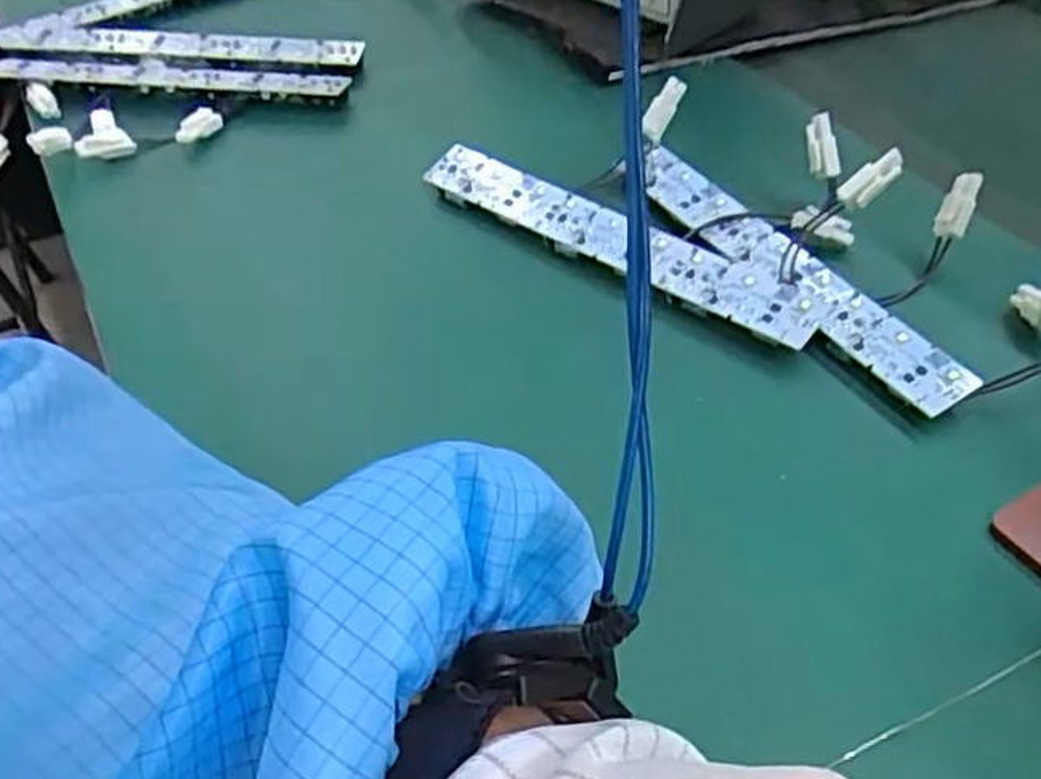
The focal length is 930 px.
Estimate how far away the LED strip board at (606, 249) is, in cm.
38.7
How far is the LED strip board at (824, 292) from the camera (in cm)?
37.4
